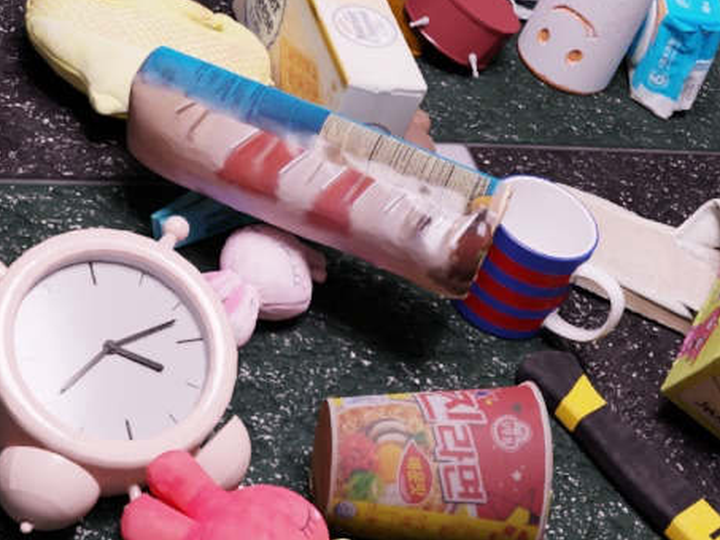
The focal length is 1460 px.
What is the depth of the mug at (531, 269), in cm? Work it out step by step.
Edges: (457, 302), (624, 301)
Actual size: about 10.7 cm
Apparent size = sqrt((624 - 457)^2 + (302 - 301)^2) = 167 px
Depth = focal length * actual size / apparent size = 1460 * 10.7 / 167 = 93.5 cm
